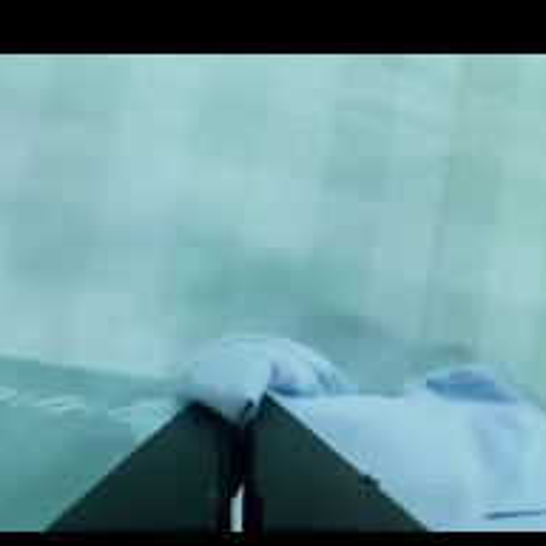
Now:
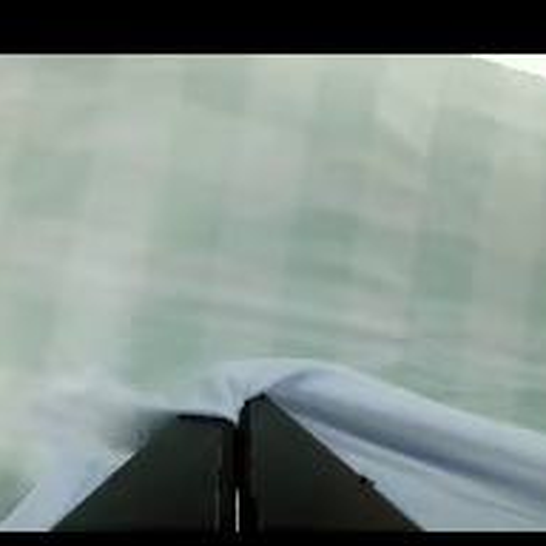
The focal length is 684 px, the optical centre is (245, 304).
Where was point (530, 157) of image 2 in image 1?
out of view
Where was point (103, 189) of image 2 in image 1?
out of view
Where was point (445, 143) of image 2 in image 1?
out of view
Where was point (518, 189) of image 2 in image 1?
out of view
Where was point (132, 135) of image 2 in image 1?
out of view
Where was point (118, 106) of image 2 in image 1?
out of view
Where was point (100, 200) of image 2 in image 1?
out of view
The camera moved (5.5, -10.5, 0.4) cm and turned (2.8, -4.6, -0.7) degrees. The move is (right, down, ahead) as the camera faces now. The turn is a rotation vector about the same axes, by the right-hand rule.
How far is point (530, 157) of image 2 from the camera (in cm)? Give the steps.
Same point in image 1: out of view, so can't triangulate
Depth by eye ≈ 43.1 cm
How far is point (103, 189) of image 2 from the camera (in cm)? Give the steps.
Same point in image 1: out of view, so can't triangulate
Depth by eye ≈ 37.3 cm
